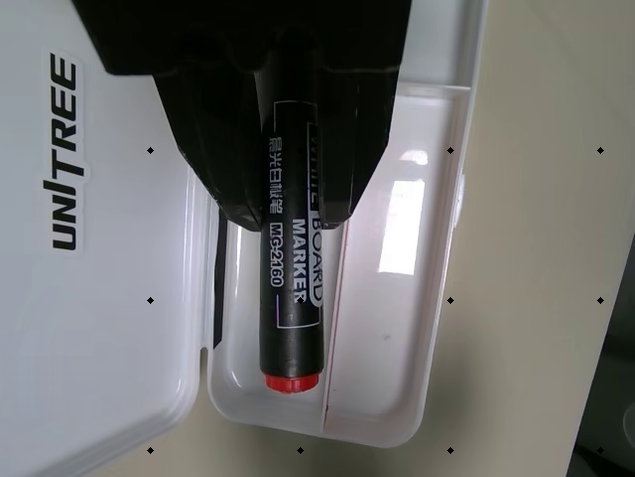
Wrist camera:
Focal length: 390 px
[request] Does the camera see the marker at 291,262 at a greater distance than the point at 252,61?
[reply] yes
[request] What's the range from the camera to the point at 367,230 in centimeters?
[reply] 15.6
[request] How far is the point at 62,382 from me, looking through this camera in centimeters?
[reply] 11.5
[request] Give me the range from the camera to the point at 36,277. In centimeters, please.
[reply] 10.4
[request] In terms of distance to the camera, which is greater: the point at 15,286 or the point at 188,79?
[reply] point at 15,286
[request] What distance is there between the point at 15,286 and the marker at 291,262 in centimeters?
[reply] 7.2
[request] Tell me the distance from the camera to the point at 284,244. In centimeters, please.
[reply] 10.2
